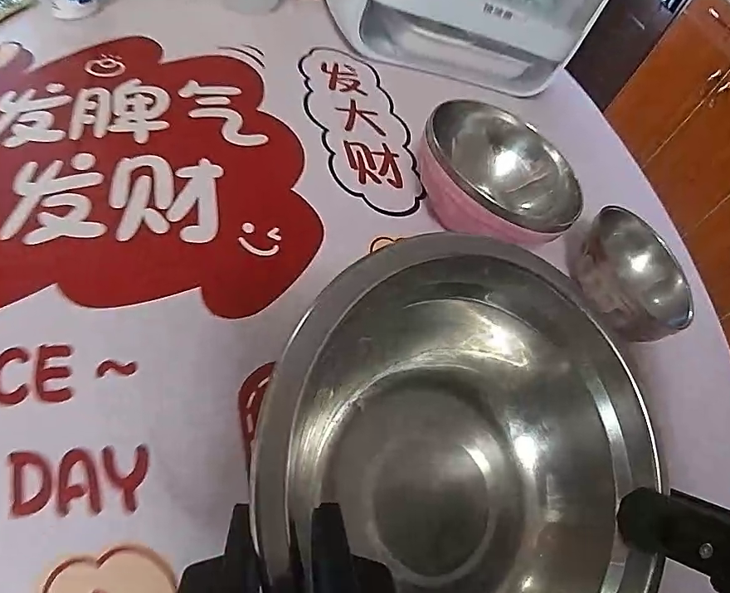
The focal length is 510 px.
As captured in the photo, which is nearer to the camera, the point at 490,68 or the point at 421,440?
the point at 421,440

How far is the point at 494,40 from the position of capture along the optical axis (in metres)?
0.457

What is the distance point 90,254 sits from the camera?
264 mm

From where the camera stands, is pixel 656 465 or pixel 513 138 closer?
pixel 656 465

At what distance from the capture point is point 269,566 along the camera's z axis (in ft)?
0.312

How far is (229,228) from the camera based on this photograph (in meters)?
0.305

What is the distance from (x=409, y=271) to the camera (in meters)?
0.146

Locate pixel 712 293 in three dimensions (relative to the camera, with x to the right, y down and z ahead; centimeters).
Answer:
(131.6, -8.2, 160.5)

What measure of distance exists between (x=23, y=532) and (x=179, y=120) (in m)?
0.295

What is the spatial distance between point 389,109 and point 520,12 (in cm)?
17.6

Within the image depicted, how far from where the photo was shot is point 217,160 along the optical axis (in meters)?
0.335

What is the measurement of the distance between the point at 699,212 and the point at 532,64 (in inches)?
62.74

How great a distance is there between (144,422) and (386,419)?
5.07 inches

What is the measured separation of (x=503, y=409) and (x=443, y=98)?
386 millimetres

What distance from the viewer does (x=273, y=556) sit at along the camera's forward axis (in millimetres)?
96

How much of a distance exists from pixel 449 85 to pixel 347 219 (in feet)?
0.855

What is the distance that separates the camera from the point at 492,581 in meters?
0.161

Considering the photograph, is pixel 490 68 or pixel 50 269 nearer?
pixel 50 269

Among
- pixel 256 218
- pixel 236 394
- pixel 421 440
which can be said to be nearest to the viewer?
pixel 421 440

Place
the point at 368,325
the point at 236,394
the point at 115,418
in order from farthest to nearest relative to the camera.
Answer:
the point at 236,394
the point at 115,418
the point at 368,325

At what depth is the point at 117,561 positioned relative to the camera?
0.185 m

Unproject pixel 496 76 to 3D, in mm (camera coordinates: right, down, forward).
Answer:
(152, -247, 521)

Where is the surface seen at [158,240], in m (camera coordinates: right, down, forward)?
(-0.120, -0.036, 0.284)
